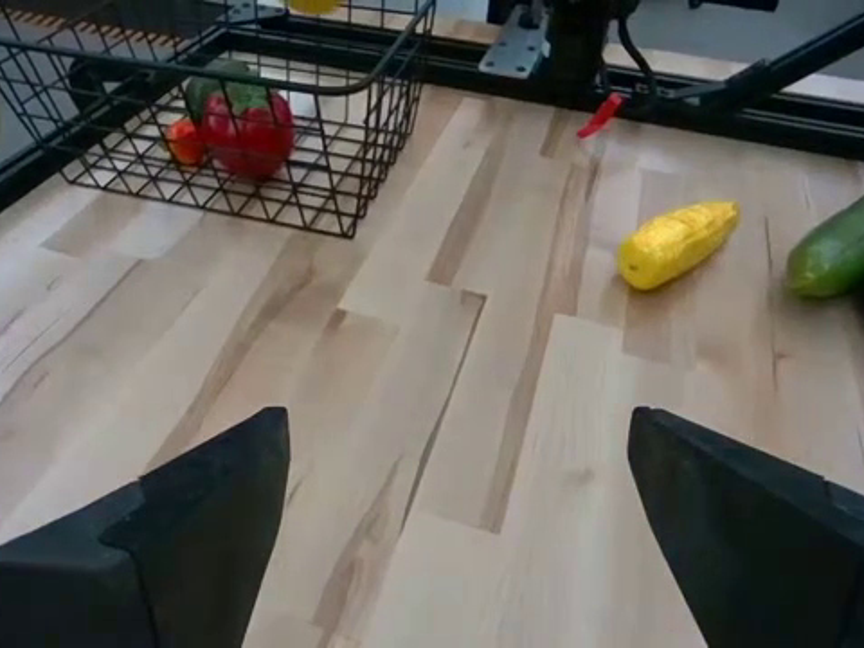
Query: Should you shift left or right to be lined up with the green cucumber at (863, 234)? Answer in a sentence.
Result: Measured against the claw, the green cucumber at (863, 234) lies right.
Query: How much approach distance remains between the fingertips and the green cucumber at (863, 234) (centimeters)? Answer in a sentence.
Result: The fingertips would draw even with the green cucumber at (863, 234) after a forward move of 27.8 centimeters.
